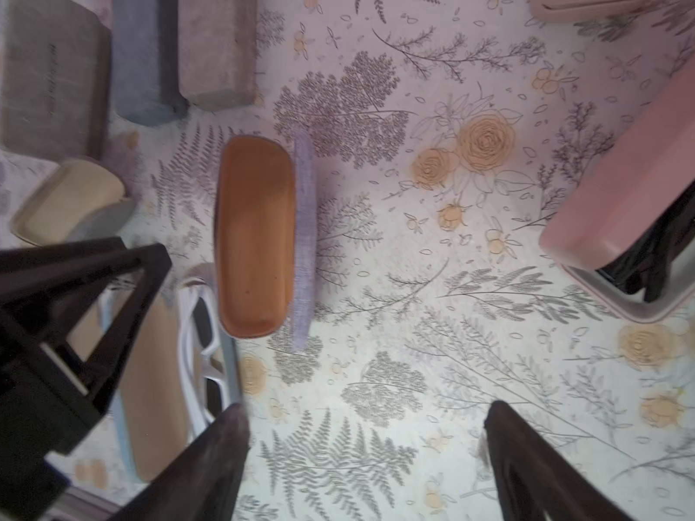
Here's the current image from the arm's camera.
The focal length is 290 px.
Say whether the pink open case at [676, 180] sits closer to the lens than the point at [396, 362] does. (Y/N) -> Y
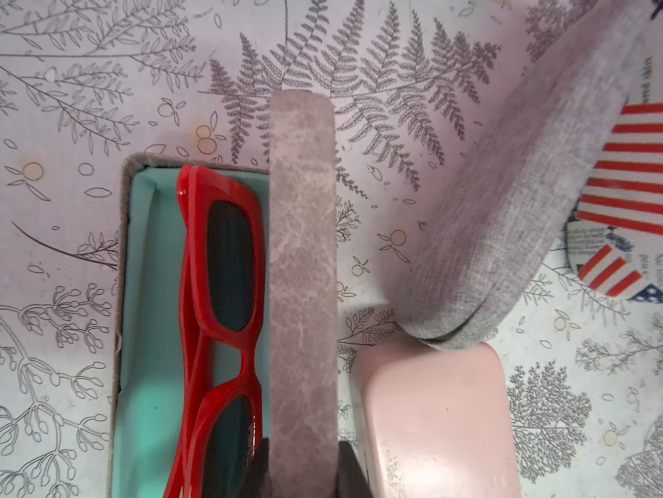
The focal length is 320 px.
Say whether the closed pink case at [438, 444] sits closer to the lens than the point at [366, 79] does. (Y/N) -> Y
